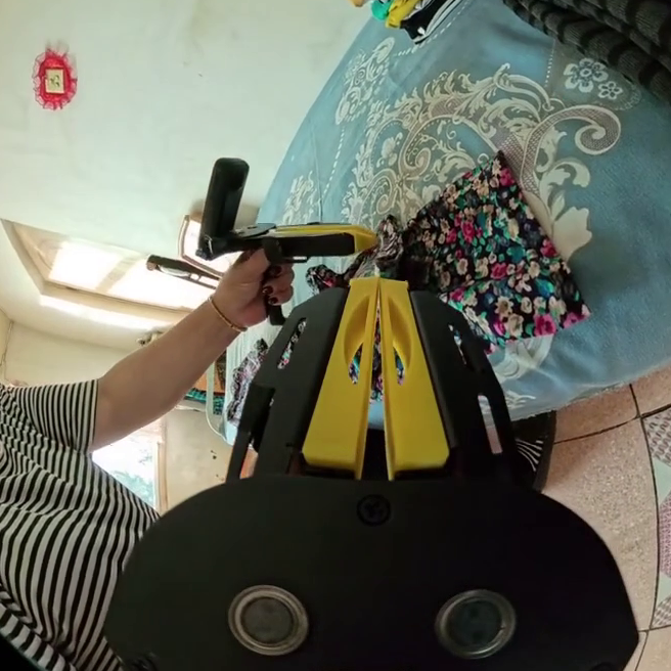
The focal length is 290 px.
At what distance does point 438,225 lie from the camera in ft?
0.827

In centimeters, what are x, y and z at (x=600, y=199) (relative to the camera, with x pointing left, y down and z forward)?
(-16.3, -7.8, 11.4)

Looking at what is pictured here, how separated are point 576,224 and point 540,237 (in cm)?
2.7

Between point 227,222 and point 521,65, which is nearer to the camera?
point 521,65

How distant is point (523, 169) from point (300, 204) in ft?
2.060

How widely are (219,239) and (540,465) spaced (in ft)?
2.662

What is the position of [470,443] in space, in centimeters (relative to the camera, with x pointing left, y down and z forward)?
(-3.1, 2.7, 6.2)

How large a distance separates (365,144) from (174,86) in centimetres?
86.4

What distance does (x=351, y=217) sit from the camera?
430mm

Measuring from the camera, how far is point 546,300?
141mm

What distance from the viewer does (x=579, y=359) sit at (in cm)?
14.7

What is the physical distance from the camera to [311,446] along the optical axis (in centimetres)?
6.6

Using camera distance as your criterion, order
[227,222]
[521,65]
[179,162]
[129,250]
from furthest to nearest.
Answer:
[129,250]
[179,162]
[227,222]
[521,65]

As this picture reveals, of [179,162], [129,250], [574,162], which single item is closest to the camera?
[574,162]

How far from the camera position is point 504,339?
0.170m

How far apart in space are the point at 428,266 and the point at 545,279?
0.128 metres

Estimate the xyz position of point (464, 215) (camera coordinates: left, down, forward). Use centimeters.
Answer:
(-11.3, -10.4, 22.0)

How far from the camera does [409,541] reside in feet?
0.144

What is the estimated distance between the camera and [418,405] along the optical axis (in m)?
0.072

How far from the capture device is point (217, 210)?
0.278 metres

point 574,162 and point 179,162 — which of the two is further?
point 179,162

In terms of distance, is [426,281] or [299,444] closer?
[299,444]

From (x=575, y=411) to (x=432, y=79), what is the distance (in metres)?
0.764
